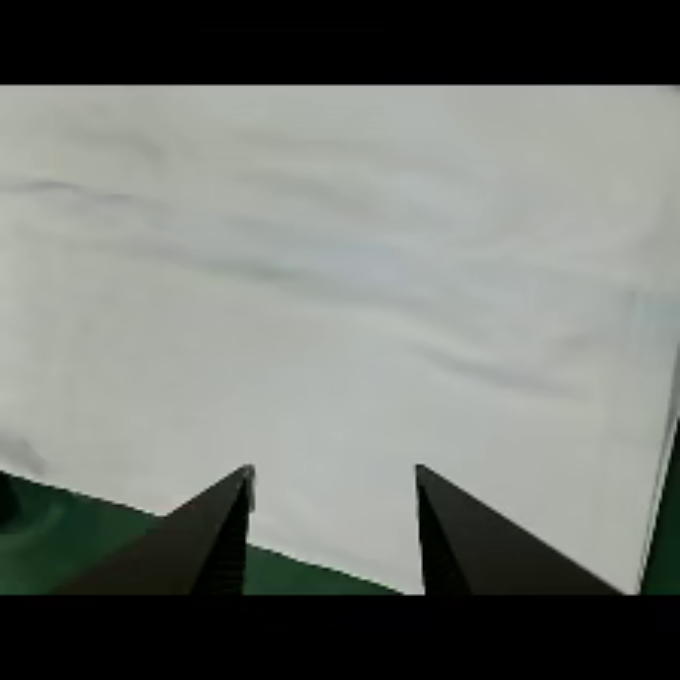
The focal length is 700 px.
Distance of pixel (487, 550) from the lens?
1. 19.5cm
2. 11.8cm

2

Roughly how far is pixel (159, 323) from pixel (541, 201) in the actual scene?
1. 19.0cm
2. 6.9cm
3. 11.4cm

1

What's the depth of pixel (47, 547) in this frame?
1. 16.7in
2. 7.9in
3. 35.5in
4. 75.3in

1

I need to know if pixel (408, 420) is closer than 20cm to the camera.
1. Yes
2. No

2

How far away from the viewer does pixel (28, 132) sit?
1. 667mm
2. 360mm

2

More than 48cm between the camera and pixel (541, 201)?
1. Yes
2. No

2

